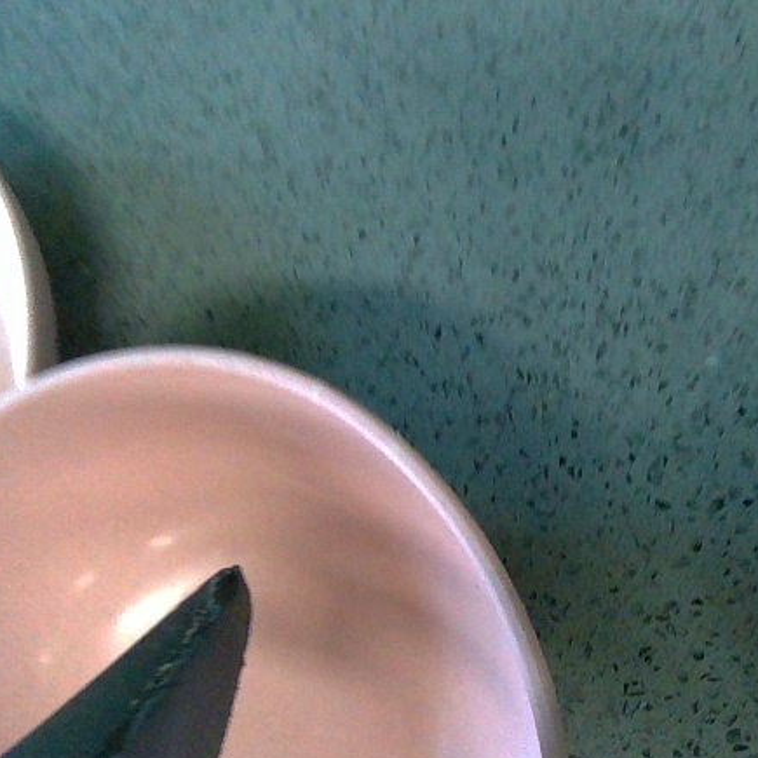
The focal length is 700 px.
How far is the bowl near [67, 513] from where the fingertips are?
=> roughly 9.1 centimeters
